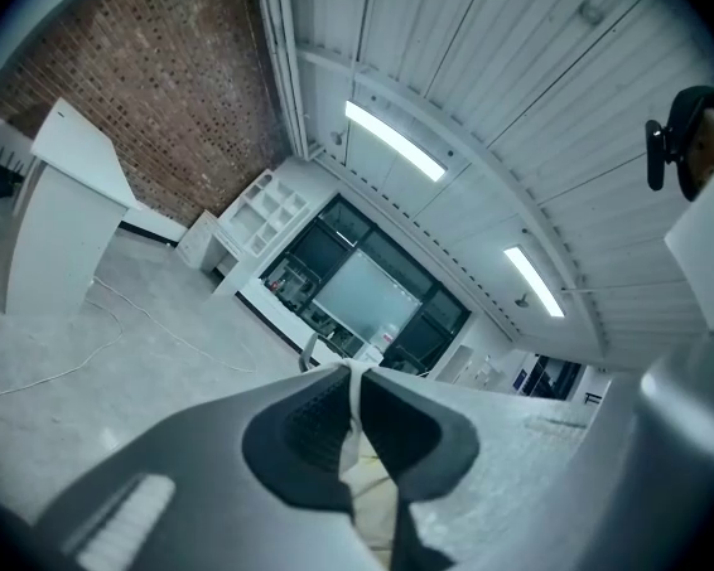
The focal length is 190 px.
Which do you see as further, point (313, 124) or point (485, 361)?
point (485, 361)

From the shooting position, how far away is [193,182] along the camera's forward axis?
5.684ft

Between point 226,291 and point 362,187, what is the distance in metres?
2.721

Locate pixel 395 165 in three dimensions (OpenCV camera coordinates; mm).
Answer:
(524, -1588, 2243)

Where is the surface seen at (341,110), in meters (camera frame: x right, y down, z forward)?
(-0.183, -2.237, 1.881)

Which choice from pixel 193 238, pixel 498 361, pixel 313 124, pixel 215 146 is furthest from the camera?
pixel 498 361

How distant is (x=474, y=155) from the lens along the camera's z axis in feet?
4.112

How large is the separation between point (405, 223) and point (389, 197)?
52.8 cm

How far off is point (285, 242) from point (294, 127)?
1.799 metres

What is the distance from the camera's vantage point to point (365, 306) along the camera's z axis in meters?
3.378

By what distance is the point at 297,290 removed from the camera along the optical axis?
127.59 inches

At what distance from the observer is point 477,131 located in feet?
3.927

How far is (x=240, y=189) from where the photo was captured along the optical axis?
2558 millimetres

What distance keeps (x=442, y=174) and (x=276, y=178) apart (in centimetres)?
245.5

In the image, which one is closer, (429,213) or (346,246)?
(429,213)

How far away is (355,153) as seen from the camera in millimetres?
2515

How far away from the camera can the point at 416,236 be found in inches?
123.31
